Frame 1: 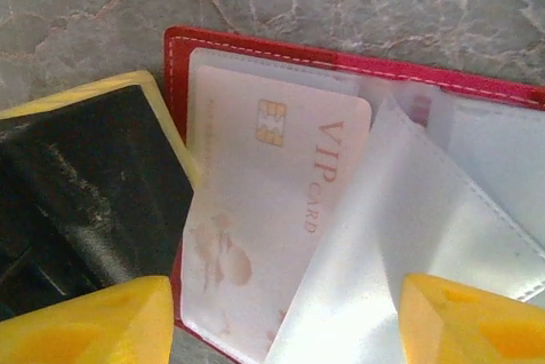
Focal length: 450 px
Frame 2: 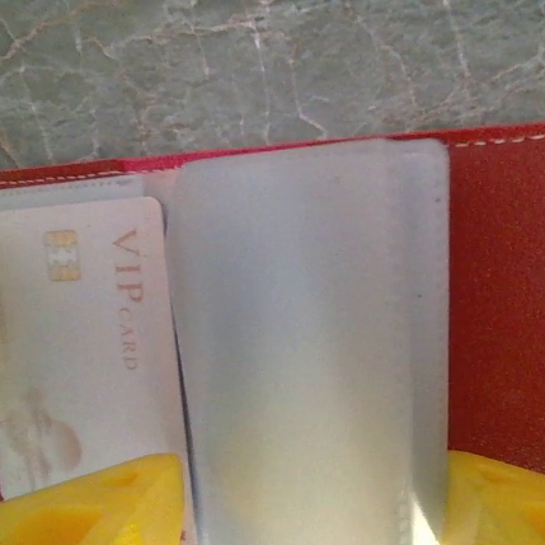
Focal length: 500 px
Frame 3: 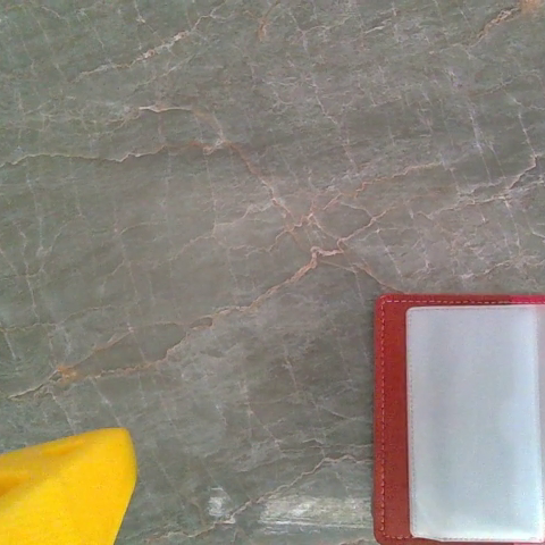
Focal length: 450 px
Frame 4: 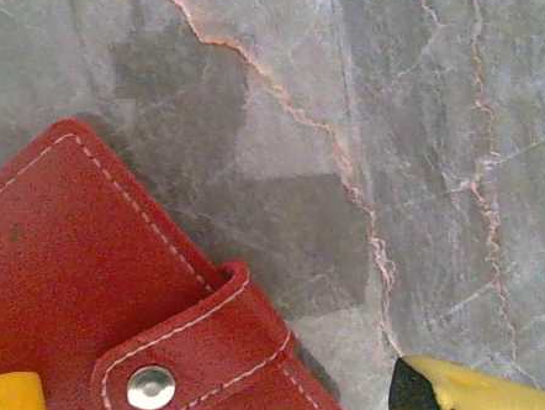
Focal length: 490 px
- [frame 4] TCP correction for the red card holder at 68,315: Left by 3.0 centimeters, then up by 0.8 centimeters.
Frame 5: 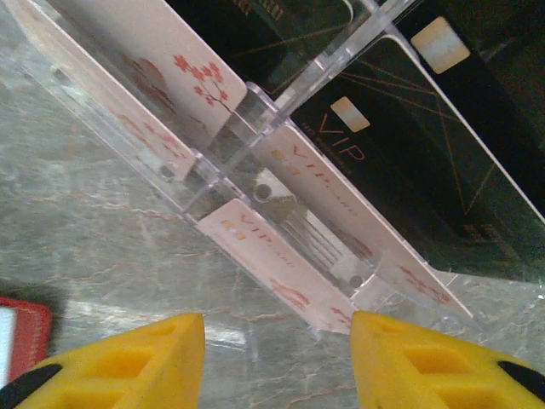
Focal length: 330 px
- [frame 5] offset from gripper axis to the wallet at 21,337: Left by 12.1 centimeters, then down by 5.4 centimeters.
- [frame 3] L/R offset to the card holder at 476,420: Right by 5.9 centimeters.
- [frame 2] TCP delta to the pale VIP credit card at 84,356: Left by 5.2 centimeters, then up by 0.7 centimeters, then forward by 2.9 centimeters.
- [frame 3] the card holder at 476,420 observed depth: 19.3 centimeters.
